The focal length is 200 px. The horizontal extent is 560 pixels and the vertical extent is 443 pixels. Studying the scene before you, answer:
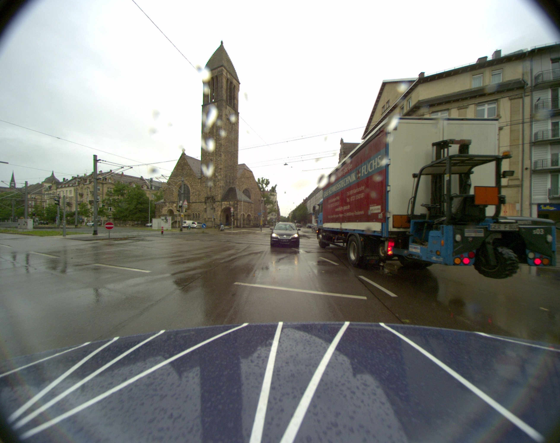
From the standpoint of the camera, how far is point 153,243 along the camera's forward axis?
45.8 ft

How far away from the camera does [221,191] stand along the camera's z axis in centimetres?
4987

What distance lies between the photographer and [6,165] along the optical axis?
14172mm

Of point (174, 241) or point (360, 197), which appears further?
point (174, 241)

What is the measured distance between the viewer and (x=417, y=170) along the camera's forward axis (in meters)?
4.34

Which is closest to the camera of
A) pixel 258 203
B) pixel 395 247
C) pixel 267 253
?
pixel 395 247

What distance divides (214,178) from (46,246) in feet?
134

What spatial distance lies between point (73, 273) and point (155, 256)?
2.83m

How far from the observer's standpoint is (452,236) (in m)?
3.18

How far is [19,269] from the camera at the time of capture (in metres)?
6.83

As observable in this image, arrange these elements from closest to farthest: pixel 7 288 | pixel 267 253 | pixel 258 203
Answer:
pixel 7 288
pixel 267 253
pixel 258 203

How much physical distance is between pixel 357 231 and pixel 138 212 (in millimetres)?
64438

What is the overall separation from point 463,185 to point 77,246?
716 inches

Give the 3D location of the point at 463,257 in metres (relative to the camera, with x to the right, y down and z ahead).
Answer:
(2.93, 0.55, 3.16)

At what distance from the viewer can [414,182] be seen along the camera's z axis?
4.13 metres

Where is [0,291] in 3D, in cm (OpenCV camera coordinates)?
(-685, 164, 480)

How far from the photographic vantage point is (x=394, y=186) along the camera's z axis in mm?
4332

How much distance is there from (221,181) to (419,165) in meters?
49.8

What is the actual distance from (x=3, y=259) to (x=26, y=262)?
1851 mm

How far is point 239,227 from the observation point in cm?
4712

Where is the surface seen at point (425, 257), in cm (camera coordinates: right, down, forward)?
(270, 63, 367)

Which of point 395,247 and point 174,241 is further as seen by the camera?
point 174,241

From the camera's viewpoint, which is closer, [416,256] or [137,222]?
[416,256]
